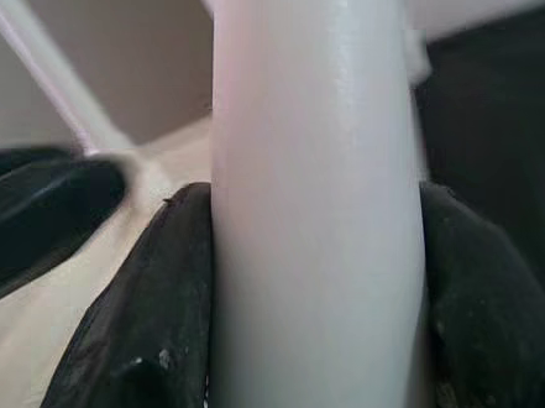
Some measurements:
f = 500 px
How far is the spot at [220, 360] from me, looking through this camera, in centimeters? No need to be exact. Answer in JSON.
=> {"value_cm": 7}
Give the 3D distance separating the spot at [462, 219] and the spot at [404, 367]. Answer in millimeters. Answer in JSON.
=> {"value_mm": 22}
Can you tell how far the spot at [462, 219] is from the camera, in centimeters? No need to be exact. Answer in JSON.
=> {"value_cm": 7}
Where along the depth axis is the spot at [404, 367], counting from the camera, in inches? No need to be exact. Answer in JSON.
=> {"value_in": 3}
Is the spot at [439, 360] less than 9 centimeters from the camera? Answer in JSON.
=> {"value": true}
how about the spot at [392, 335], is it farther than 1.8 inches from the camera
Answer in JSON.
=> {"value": true}
